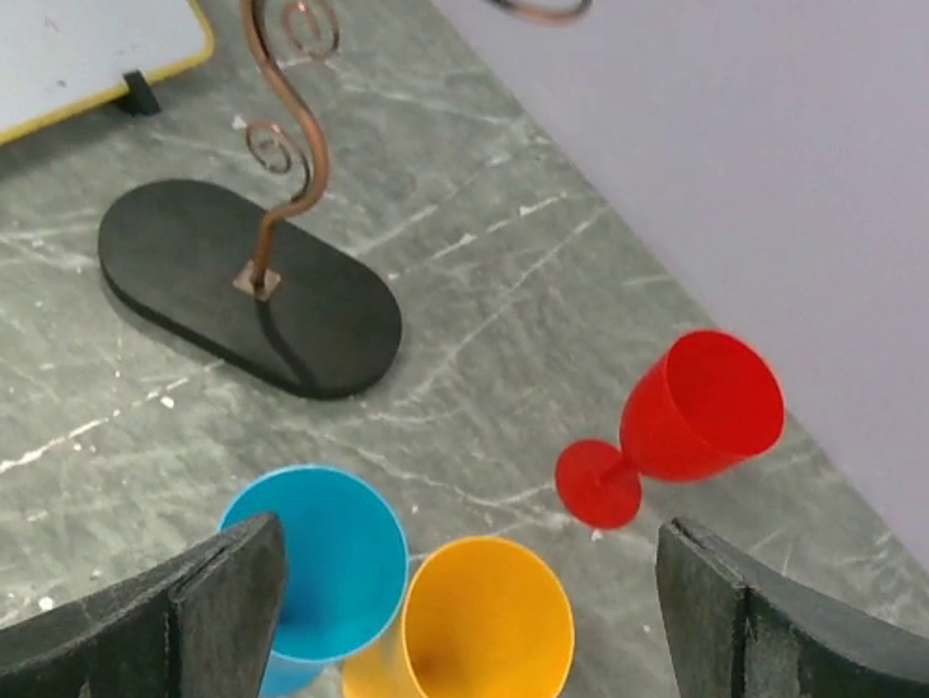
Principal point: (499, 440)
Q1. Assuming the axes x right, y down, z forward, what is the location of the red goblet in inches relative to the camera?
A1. [5.0, -1.3, 19.1]

